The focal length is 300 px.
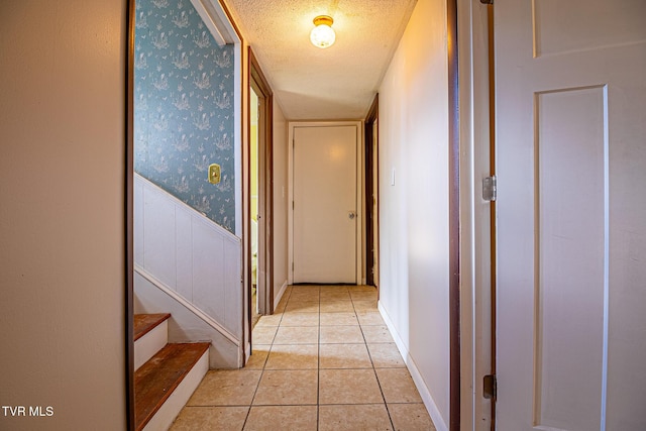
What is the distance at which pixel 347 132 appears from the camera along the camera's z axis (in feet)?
13.3

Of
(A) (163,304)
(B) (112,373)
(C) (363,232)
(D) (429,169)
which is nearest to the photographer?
(B) (112,373)

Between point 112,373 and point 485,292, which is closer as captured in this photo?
point 112,373

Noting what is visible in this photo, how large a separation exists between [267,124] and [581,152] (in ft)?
7.96

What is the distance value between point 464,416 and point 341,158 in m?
3.29

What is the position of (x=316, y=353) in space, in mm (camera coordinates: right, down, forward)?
(-46, 964, 2084)

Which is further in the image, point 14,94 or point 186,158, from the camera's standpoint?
point 186,158

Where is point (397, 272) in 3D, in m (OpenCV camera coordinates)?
(0.56, 0.42, 2.25)

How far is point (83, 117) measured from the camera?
0.73m

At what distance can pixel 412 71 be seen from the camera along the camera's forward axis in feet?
5.80

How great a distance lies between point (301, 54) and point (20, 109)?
6.62ft

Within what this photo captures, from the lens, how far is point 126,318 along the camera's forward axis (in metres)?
0.88

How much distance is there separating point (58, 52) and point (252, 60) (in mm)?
1844

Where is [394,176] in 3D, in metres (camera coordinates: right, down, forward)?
(0.55, -0.30, 2.31)

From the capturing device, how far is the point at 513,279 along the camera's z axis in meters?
1.01

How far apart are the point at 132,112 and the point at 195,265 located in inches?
47.4

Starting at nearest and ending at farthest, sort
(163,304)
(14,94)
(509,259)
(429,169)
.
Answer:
(14,94) < (509,259) < (429,169) < (163,304)

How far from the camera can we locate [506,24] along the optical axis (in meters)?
1.02

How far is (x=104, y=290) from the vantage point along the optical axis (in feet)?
2.62

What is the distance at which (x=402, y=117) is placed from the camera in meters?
2.03

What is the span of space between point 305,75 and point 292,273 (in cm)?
247

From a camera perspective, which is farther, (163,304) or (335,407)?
(163,304)

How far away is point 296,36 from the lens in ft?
6.70
